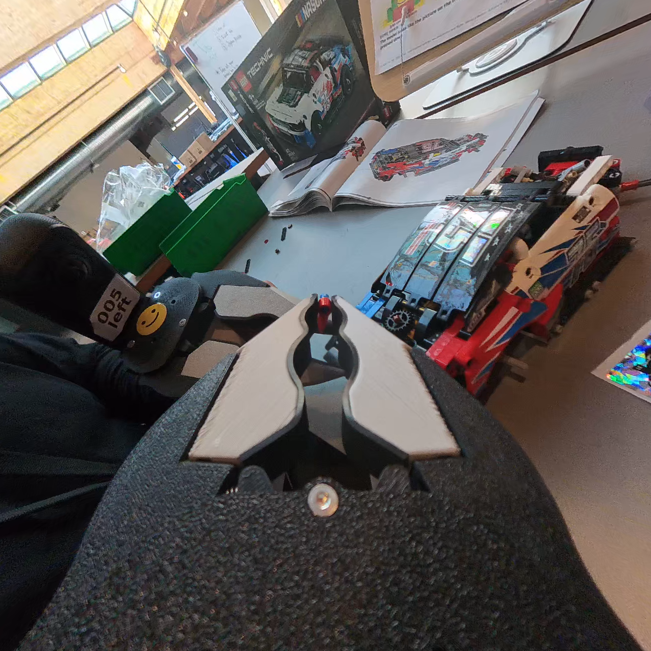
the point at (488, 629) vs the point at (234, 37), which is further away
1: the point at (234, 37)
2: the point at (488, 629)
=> 1: the point at (234, 37)
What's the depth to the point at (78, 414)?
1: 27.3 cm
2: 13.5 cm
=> 1: 27.3 cm
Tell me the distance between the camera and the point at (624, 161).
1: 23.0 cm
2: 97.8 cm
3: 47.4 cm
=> 1: 23.0 cm
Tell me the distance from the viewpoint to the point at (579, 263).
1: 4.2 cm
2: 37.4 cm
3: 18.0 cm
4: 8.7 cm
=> 3: 18.0 cm
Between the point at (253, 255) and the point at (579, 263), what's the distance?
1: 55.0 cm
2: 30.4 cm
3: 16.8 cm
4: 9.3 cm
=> 1: 55.0 cm
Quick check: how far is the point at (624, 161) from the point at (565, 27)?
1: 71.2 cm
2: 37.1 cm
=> 2: 37.1 cm
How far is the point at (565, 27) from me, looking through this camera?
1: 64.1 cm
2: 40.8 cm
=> 2: 40.8 cm
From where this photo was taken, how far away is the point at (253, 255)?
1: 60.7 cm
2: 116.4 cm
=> 1: 60.7 cm
